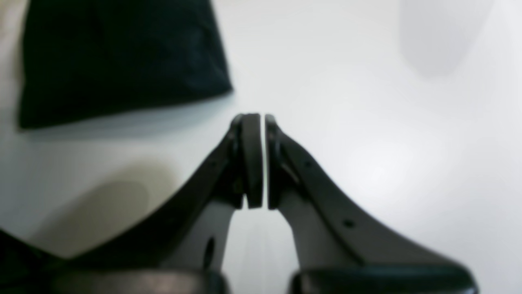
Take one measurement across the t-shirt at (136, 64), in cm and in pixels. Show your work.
Actual size ≈ 16.9 cm
Edge pixels: (23, 64), (226, 64)
Size in the image = 226 − 23 = 203 px
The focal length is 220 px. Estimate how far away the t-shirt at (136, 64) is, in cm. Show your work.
Depth = focal length × actual size ÷ size in the image = 220 × 16.9 ÷ 203 = 18.3 cm
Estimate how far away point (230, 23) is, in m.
0.21
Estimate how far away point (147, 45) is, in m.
0.20
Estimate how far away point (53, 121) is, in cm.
17.5
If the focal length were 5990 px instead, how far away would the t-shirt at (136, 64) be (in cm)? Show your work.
Depth = focal length × actual size ÷ size in the image = 5990 × 16.9 ÷ 203 = 498.7 cm
